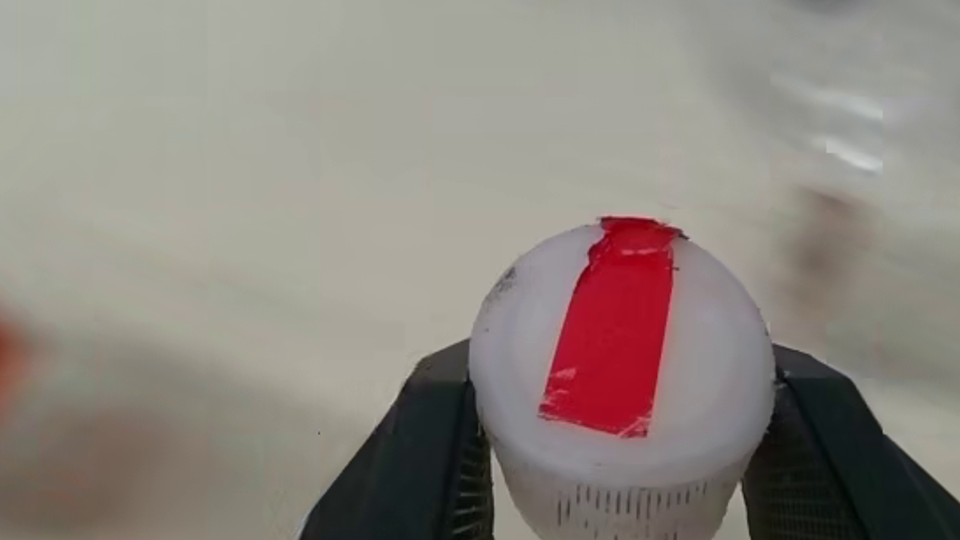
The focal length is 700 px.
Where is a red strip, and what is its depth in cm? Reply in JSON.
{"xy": [621, 391], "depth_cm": 7.0}
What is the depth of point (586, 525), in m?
0.07
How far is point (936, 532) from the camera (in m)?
0.06
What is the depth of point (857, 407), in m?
0.07
